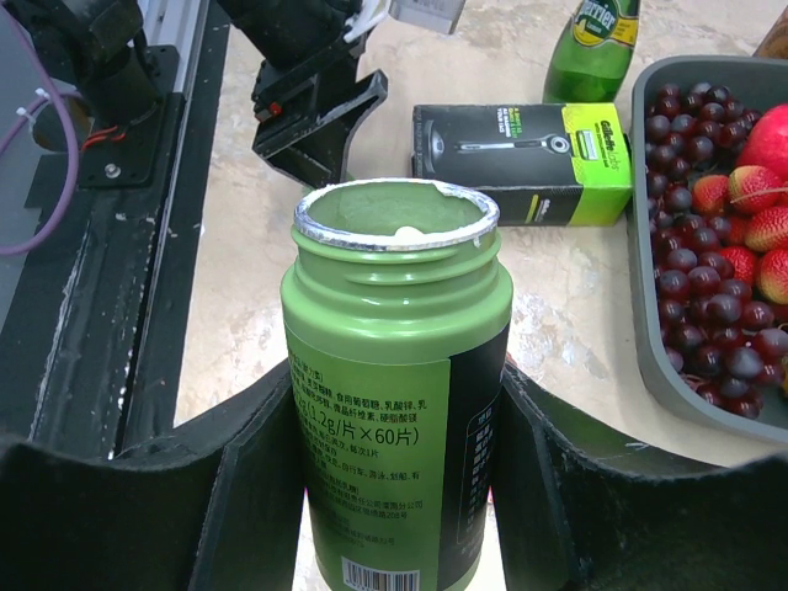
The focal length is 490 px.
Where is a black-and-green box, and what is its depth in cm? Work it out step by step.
Location: (554, 165)
Edges: (413, 166), (629, 164)
Size in the image = √((629 − 413)² + (166 − 164)²) = 216 px
Real size ≈ 18.1 cm
Distance from the camera = focal length × real size / size in the image = 490 × 18.1 / 216 = 41.1 cm
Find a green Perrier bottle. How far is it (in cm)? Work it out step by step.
Location: (592, 56)
Edges: (558, 42), (629, 60)
Size in the image = √((629 − 558)² + (60 − 42)²) = 73 px
Real size ≈ 6.2 cm
Distance from the camera = focal length × real size / size in the image = 490 × 6.2 / 73 = 41.6 cm
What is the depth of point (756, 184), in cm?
37.1
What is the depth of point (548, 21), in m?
0.564
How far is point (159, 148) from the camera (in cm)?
48.0
